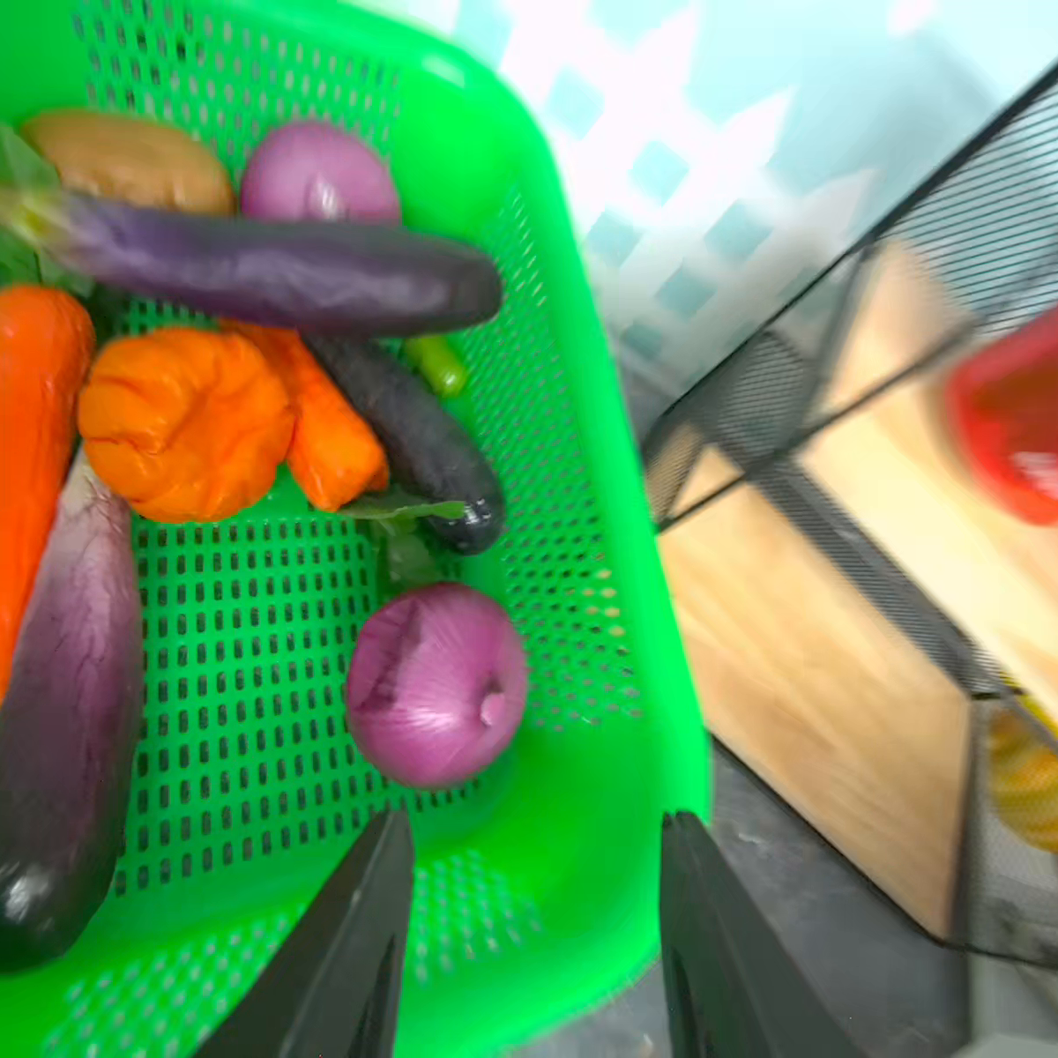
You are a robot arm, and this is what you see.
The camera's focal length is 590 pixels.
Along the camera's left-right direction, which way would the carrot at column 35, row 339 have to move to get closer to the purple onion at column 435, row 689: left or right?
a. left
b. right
b. right
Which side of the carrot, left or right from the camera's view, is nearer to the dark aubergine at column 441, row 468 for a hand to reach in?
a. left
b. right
b. right
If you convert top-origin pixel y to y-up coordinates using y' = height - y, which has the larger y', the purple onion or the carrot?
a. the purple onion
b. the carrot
b. the carrot
